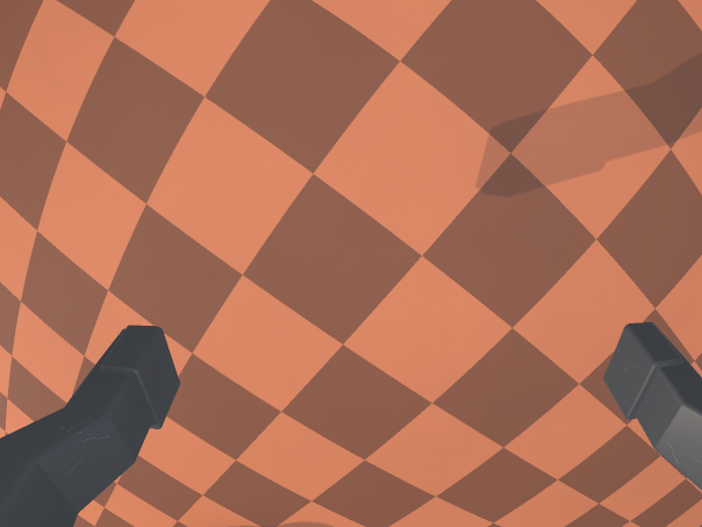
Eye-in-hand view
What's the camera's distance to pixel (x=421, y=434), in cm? approximately 15.4 cm
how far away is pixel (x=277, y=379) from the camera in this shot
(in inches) approximately 5.9 in
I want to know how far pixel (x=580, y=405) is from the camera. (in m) approximately 0.143 m
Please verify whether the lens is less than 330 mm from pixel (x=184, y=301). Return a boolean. true
